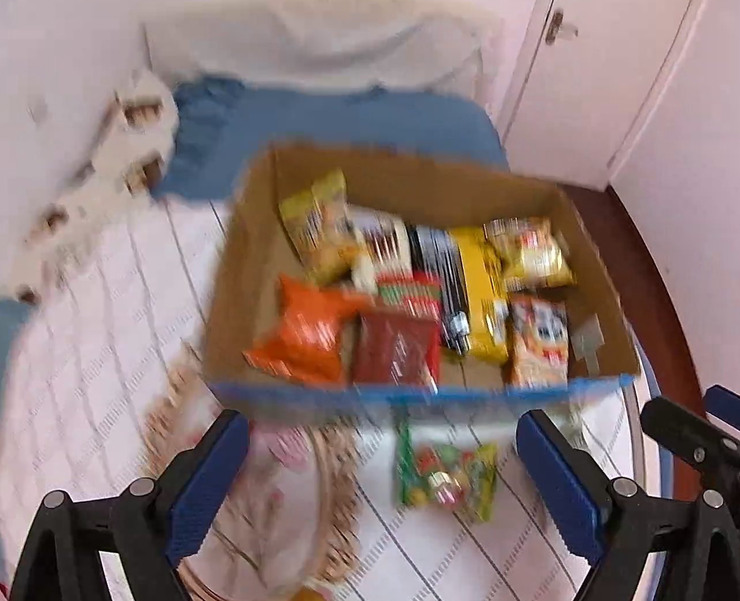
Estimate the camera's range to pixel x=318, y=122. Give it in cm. I'd estimate 109.8cm.
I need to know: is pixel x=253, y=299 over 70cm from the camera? no
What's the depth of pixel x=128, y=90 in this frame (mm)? The depth is 897mm.
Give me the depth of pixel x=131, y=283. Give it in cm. It's roughly 33.2cm from the lens.
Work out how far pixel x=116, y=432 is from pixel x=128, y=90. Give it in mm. 1253mm or so.
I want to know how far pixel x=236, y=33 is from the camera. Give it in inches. Estimated at 40.4in.
